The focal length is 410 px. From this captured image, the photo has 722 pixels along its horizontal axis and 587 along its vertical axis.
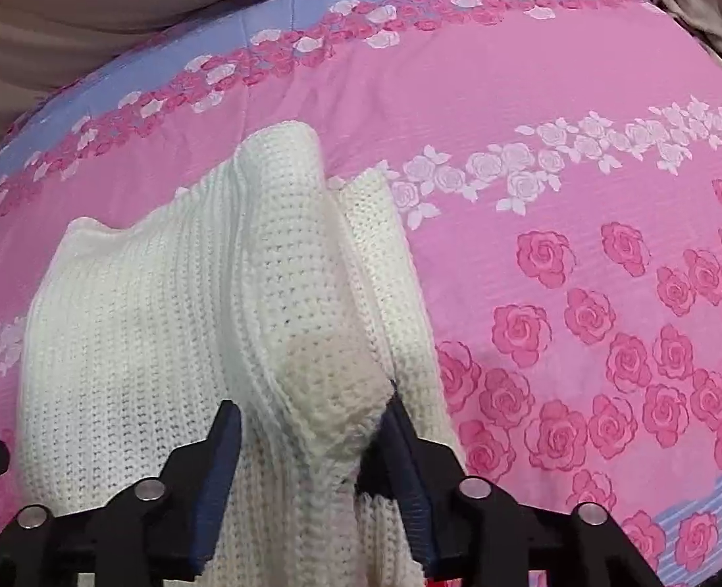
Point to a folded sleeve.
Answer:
(300, 290)

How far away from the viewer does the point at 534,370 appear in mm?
197

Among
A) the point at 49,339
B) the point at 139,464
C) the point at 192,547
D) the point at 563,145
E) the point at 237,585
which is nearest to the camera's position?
the point at 192,547

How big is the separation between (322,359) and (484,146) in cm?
21.7

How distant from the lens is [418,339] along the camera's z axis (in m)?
0.184

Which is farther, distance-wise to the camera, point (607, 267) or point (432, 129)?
point (432, 129)

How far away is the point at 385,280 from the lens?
0.649 feet

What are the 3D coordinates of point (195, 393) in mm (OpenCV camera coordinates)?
(-65, 40, 149)

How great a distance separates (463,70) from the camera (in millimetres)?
314

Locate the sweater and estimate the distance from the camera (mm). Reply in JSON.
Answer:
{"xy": [150, 343], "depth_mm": 169}

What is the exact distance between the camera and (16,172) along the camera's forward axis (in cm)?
43.8

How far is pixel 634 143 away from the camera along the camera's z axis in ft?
0.823

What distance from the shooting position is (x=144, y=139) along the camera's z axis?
367 millimetres

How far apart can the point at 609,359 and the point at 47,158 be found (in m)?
0.651

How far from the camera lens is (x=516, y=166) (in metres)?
0.256

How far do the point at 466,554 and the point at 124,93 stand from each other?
1.971ft

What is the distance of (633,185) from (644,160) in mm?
34

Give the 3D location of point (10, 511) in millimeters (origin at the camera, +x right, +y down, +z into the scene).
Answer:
(-274, 174, 198)

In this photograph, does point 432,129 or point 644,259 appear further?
point 432,129
